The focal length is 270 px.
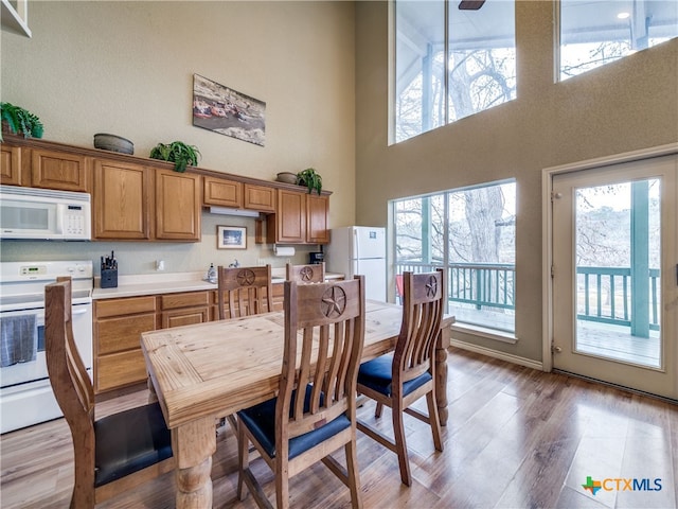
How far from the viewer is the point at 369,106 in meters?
4.75

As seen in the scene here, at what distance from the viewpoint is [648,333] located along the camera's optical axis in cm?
233

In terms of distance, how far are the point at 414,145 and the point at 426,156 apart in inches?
10.9

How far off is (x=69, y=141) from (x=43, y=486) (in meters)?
2.74

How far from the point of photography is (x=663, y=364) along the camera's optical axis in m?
2.21

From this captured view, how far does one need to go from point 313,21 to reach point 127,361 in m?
5.29

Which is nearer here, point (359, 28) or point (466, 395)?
point (466, 395)

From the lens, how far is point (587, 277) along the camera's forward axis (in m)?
2.61

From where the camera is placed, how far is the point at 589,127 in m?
2.53

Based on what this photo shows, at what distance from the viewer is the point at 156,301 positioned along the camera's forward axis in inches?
97.4

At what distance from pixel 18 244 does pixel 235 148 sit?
90.2 inches

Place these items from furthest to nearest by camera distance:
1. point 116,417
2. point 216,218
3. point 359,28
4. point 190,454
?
point 359,28, point 216,218, point 116,417, point 190,454

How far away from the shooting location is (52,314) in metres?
0.89

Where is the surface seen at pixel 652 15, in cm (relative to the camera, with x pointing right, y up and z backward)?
(267, 204, -233)

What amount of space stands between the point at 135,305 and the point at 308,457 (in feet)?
6.87

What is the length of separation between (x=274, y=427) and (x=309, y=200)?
10.7 ft

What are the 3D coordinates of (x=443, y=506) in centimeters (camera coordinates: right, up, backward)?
(51, -123, -133)

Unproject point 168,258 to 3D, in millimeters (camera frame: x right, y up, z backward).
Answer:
(-1932, -42, -3102)

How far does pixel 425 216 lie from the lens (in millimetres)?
4102

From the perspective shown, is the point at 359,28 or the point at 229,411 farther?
the point at 359,28

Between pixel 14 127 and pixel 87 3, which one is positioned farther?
pixel 87 3

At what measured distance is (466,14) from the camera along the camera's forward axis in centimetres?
360

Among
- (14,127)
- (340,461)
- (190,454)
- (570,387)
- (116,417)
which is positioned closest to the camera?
(190,454)
